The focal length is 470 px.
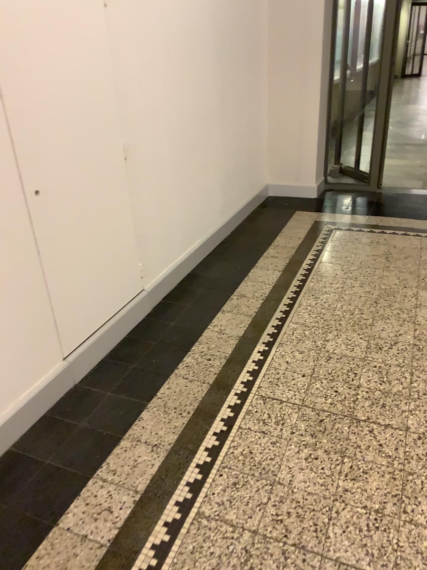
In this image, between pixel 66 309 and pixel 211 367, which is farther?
pixel 211 367

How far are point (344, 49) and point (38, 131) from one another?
3.49m

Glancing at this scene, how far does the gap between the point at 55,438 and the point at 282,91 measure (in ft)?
11.2

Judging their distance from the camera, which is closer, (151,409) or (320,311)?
(151,409)

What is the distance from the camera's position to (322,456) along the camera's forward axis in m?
1.69

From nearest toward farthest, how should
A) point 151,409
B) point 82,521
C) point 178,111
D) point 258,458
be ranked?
point 82,521
point 258,458
point 151,409
point 178,111

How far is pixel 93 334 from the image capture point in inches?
89.5

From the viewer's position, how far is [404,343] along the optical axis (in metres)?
2.29

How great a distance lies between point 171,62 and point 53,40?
972 mm

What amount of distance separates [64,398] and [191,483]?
73 cm

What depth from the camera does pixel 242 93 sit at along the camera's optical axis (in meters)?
3.67

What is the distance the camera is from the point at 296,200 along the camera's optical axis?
445 centimetres

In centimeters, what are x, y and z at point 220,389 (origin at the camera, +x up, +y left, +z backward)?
(-48, -3, -205)

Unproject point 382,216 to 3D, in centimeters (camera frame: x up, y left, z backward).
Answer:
(53, -144, -399)

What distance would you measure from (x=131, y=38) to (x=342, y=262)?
1.87 meters

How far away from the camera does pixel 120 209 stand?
2.35m

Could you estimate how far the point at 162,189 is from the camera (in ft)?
8.97

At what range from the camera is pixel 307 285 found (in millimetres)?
2902

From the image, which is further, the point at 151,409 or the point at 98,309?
the point at 98,309

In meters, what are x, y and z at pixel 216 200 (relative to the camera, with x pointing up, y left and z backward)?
(0.58, -0.02, -3.47)

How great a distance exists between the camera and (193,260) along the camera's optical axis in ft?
10.5

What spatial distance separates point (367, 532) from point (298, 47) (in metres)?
3.73

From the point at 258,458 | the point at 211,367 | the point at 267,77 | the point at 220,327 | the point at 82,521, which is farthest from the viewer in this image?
the point at 267,77
